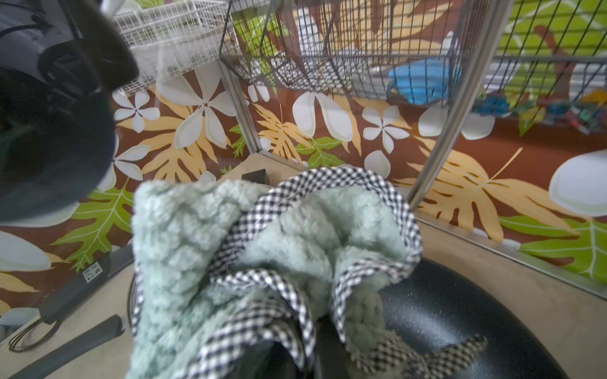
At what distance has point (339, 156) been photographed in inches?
21.95

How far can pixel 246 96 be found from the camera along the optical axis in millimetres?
689

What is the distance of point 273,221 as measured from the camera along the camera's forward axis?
0.236 feet

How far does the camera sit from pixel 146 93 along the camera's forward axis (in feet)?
1.731

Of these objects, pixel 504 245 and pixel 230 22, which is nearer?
pixel 504 245

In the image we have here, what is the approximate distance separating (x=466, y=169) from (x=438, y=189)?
0.217 ft

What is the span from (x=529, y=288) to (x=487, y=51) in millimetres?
420

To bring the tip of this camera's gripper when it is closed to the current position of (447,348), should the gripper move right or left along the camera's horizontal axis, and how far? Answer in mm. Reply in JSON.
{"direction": "right", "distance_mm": 54}

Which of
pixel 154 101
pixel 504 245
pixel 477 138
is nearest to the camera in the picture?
pixel 477 138

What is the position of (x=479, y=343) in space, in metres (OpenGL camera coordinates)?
(0.066, -0.054, -0.080)

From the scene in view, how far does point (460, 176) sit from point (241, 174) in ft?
1.891

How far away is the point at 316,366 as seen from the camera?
6.3 centimetres

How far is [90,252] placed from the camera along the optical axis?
0.546 meters

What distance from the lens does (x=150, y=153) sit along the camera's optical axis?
57.6 centimetres

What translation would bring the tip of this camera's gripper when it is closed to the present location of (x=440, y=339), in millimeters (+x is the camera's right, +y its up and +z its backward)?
(187, -140, -194)

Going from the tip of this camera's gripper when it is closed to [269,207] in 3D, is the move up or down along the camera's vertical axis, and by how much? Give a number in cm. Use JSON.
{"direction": "up", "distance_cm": 4.5}

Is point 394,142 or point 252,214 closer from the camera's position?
point 252,214

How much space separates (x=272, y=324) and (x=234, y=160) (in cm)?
77.6

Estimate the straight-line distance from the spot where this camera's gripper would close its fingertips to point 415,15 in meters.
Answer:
0.369

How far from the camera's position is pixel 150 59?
393mm

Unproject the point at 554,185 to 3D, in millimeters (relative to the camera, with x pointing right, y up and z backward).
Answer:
(357, 4, -300)

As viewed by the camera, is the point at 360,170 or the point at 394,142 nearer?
the point at 360,170

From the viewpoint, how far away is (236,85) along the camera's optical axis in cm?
66.8

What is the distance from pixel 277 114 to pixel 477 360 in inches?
24.40

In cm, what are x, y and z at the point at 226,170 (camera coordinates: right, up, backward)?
(-27.5, 6.3, -77.2)

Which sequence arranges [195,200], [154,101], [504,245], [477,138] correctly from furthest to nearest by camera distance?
1. [154,101]
2. [504,245]
3. [477,138]
4. [195,200]

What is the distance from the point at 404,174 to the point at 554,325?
0.291 m
